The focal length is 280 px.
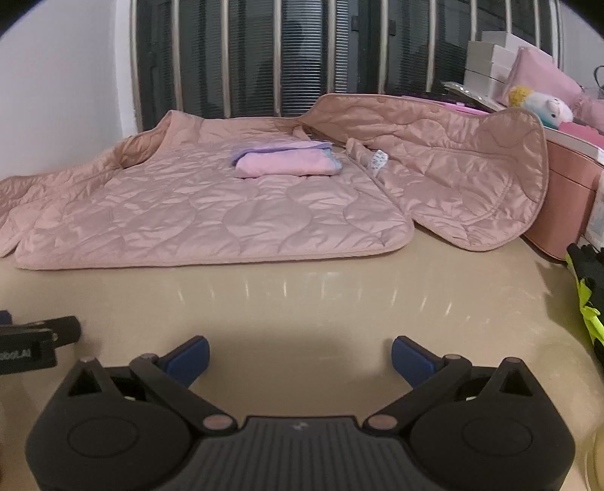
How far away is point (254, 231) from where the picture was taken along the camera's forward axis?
253 mm

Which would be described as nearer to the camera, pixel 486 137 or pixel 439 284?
pixel 439 284

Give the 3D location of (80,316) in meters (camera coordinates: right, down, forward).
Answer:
(-0.174, 0.033, 0.172)

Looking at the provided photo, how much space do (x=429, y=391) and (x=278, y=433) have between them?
0.043 meters

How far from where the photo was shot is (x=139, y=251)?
0.755 ft

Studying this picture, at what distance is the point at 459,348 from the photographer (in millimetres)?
154

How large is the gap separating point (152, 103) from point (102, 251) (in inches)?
25.88

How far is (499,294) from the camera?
192 millimetres

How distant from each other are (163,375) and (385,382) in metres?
0.113

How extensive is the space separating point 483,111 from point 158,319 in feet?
1.988

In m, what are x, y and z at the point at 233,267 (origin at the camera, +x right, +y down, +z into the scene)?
(-0.053, -0.005, 0.220)

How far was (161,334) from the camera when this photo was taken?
16.4cm

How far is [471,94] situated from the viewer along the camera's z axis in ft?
1.407

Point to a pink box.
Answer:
[566, 196]

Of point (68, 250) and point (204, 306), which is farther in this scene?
point (68, 250)

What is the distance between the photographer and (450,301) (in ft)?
0.615

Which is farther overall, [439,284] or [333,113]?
[333,113]

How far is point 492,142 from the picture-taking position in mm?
293
